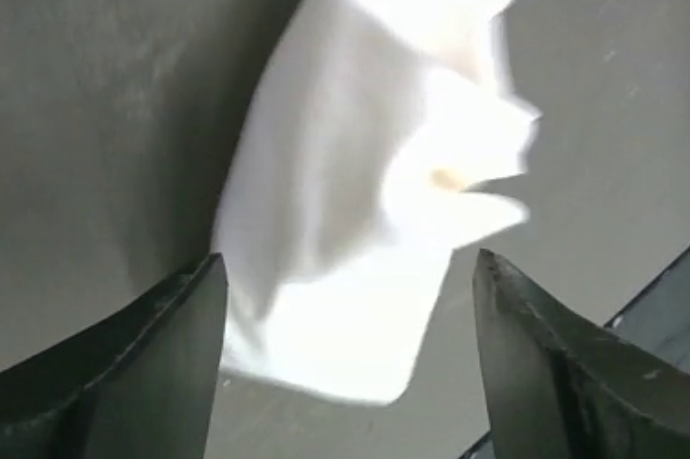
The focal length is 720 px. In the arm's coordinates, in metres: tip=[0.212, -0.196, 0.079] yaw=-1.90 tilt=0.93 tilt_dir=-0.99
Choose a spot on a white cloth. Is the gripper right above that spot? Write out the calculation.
White cloth: at (383, 114)
Going straight down, the gripper lands at: (278, 246)
Gap right in the picture ≈ 0.021 m
Gap up in the picture ≈ 0.031 m
Picture right, in the arm's axes = (cos(yaw), sin(yaw)) = (cos(-1.90), sin(-1.90)) = (-0.323, -0.946)
Picture up, in the arm's axes = (-sin(yaw), cos(yaw)) = (0.946, -0.323)
Move = gap right · picture right + gap up · picture up = 0.021 · (-0.323, -0.946) + 0.031 · (0.946, -0.323) = (0.023, -0.030) m
Target = tip + move = (0.212, -0.196) + (0.023, -0.030) = (0.235, -0.226) m
Length of the move = √(0.023² + (-0.030)²) = 0.038 m
Lined up (within 0.02 m)? 0.038 ≥ 0.02, so no
